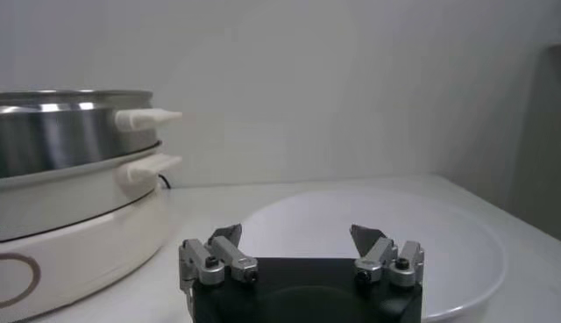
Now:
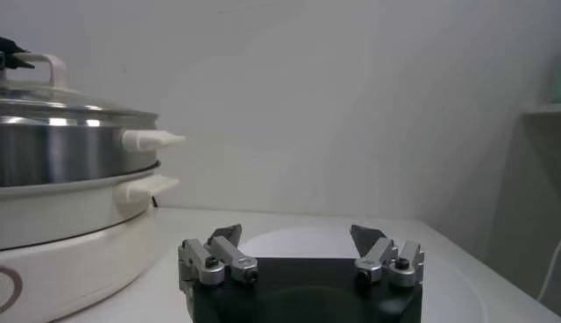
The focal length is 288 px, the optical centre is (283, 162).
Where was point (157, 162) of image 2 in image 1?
[158, 142]
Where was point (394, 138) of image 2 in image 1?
[403, 92]
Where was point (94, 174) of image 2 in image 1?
[95, 158]
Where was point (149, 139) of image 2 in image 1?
[142, 117]
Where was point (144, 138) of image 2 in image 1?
[137, 116]
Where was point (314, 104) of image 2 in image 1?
[315, 67]
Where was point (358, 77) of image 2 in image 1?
[358, 31]
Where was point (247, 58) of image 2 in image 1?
[240, 25]
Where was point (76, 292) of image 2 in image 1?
[94, 273]
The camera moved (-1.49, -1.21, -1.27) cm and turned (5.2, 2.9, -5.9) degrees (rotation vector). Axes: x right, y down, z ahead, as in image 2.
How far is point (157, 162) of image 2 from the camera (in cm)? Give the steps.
Same point in image 1: (158, 142)
Lens distortion: small
Without the rotation = (158, 142) rotated by (-5.2, -2.9, 5.9) degrees = (142, 154)
Parallax in x = 142 - 157 = -15 px
Pixels from centre = 142 - 283 = -141 px
Depth = (focal length × move right - pixels from centre × move ahead) / parallax = (288 × (-1.49) - (-141) × (-1.27)) / (-15) = (-429.12 - 179.07) / (-15) = -608.19 / (-15) = 40.5 cm
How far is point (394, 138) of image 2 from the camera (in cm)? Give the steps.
Same point in image 1: (403, 92)
Lens distortion: small
Without the rotation = (403, 92) rotated by (-5.2, -2.9, 5.9) degrees = (389, 132)
Parallax in y = 132 - 138 = -6 px, too small to triangulate
Estimated depth ≈ 67.3 cm
